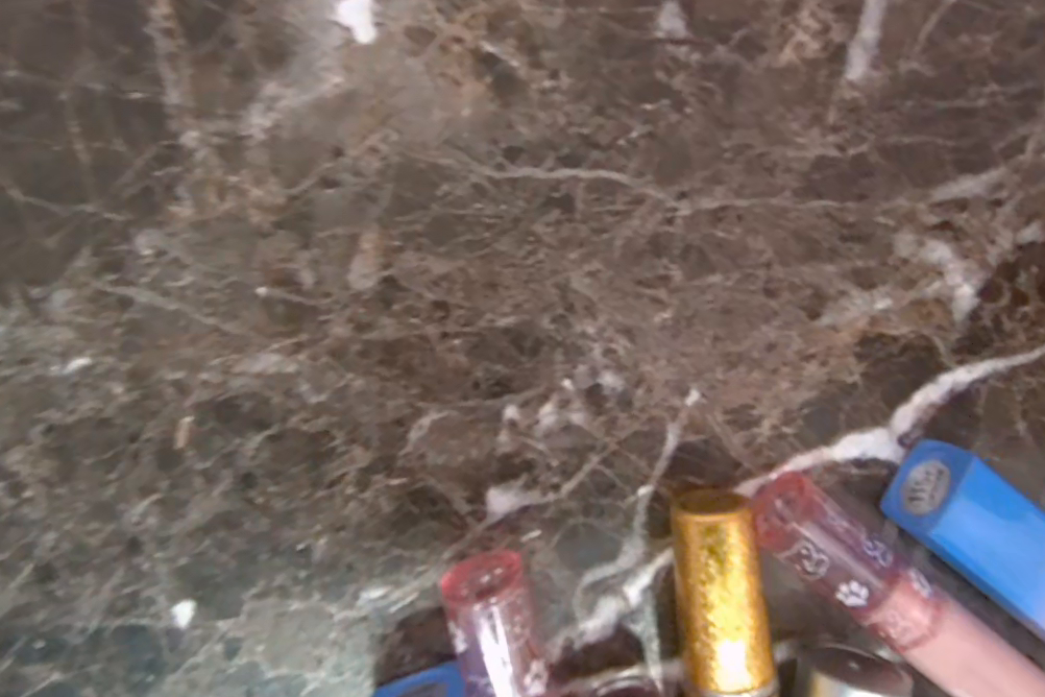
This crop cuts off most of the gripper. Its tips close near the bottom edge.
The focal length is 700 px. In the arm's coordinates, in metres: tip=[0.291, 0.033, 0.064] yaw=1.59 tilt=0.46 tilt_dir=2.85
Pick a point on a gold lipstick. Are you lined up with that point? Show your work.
Gold lipstick: pixel (718, 575)
Going straight down, the gripper lands at: (532, 529)
Gap right in the image ≈ 0.038 m
Gap up in the image ≈ -0.006 m
Image right, in the arm's axes = (cos(yaw), sin(yaw)) = (cos(1.59), sin(1.59)) = (-0.019, 1.000)
Image up, in the arm's axes = (-sin(yaw), cos(yaw)) = (-1.000, -0.019)
Move = gap right * image right + gap up * image up = 0.038 * (-0.019, 1.000) + (-0.006) * (-1.000, -0.019) = (0.005, 0.038) m
New position = tip + move = (0.291, 0.033) + (0.005, 0.038) = (0.296, 0.071) m
Distance to move = sqrt(0.005^2 + 0.038^2) = 0.038 m
Lined up (within 0.02 m)? 0.038 >= 0.02, so no
